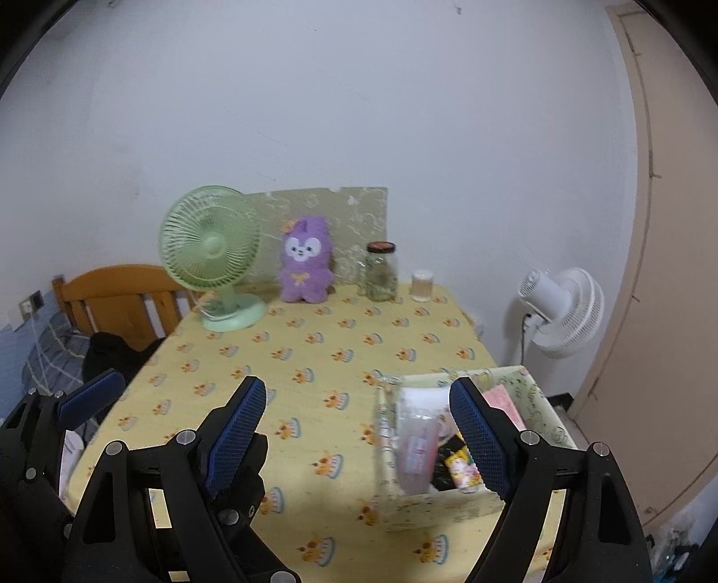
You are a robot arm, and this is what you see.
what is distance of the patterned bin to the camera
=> It's 17 centimeters away.
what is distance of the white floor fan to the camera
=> It's 62 centimeters away.
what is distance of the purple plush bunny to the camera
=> It's 67 centimeters away.
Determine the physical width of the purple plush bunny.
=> It's about 12 centimeters across.
